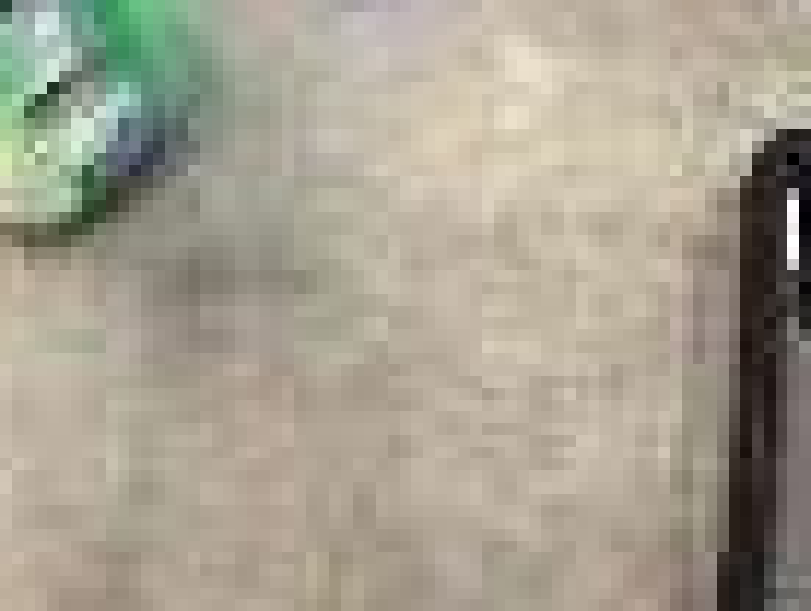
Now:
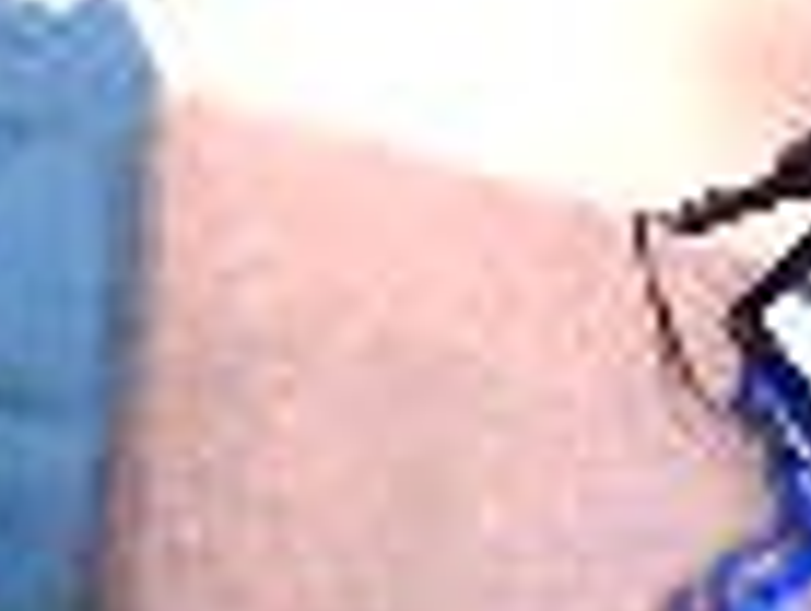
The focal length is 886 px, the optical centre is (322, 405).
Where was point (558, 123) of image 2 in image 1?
out of view
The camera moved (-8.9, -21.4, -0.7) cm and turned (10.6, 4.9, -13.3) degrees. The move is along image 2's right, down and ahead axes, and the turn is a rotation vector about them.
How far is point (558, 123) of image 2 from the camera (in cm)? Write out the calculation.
Same point in image 1: out of view, so can't triangulate
Estimated depth ≈ 107.9 cm
